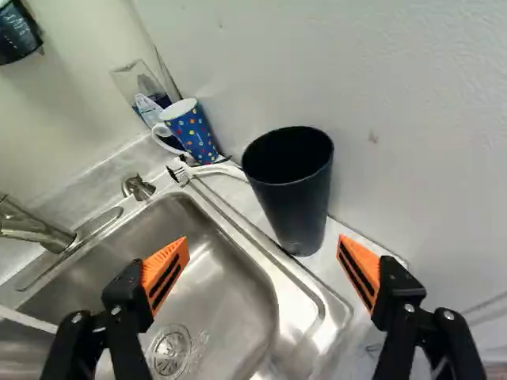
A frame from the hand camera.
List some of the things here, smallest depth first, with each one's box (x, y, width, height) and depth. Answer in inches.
black container: [242, 127, 92, 129], 9.4 in
blue polka dot mug: [153, 98, 66, 67], 15.6 in
white dish brush: [166, 158, 82, 28], 17.5 in
metal faucet: [121, 173, 35, 28], 17.5 in
stainless steel sink: [18, 181, 332, 199], 17.6 in

